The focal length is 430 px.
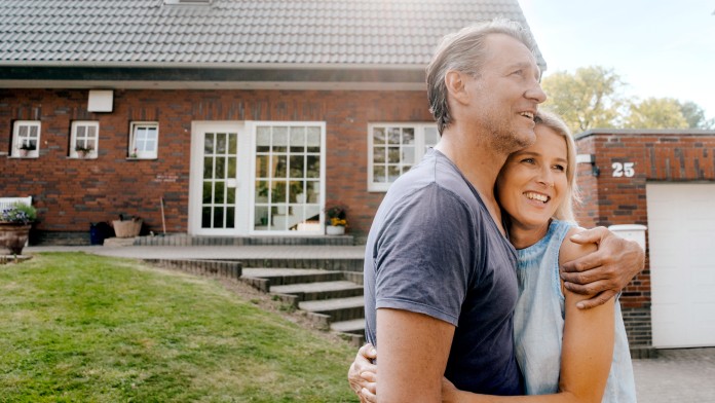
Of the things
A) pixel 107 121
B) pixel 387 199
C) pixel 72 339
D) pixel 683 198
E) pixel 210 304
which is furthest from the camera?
pixel 107 121

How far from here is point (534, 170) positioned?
4.53ft

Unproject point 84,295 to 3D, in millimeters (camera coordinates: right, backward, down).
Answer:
(-3120, -4973, 1075)

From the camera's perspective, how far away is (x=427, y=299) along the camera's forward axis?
0.89 meters

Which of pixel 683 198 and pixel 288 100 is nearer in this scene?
pixel 683 198

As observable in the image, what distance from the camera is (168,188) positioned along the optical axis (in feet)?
33.5

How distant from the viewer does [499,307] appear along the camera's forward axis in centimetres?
104

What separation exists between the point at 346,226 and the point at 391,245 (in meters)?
9.28

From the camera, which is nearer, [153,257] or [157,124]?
[153,257]

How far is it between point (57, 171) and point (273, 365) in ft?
30.3

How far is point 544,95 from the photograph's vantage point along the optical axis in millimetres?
1217

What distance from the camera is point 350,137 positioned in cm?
1034

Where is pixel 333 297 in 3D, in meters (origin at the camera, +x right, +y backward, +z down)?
(-0.35, -6.38, 1.41)

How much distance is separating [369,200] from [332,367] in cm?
638

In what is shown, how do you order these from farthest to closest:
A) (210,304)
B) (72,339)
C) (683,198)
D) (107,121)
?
(107,121) > (683,198) > (210,304) > (72,339)

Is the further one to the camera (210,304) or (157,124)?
(157,124)

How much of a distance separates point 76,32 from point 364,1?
23.7ft

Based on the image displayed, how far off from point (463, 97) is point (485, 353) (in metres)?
0.68

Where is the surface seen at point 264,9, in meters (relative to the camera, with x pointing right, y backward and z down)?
(-2.46, -11.49, -5.06)

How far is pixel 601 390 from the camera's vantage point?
1164mm

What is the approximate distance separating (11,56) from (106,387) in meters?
10.2

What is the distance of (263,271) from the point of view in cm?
695

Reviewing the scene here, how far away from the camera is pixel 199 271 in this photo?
6.99 meters
